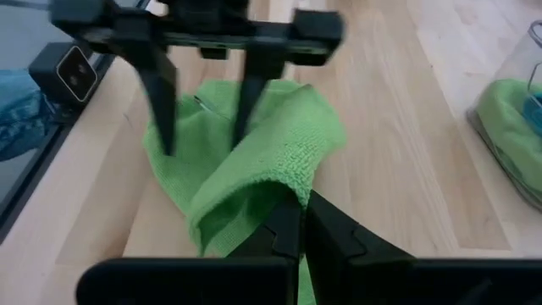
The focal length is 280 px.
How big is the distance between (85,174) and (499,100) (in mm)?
422

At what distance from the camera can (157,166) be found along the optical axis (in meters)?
0.25

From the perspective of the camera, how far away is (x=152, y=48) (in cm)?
17.2

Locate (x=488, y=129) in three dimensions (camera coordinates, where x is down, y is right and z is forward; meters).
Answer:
(-0.028, 0.242, 0.303)

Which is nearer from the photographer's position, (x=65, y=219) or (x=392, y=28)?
(x=65, y=219)

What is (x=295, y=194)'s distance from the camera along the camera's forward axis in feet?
0.33

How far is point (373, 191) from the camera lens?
26.4cm

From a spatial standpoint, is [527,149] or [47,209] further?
[527,149]

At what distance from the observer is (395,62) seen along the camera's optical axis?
0.38 m

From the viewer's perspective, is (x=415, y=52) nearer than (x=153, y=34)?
No

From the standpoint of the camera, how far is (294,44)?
0.579 ft

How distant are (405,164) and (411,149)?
0.94 inches

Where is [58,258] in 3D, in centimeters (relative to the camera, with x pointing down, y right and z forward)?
(8.0, -16.4, 20.7)

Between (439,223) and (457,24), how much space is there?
0.38 metres

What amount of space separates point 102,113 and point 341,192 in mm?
259

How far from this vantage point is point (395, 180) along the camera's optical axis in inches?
10.75

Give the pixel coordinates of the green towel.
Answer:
(253, 161)

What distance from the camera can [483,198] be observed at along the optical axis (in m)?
0.27
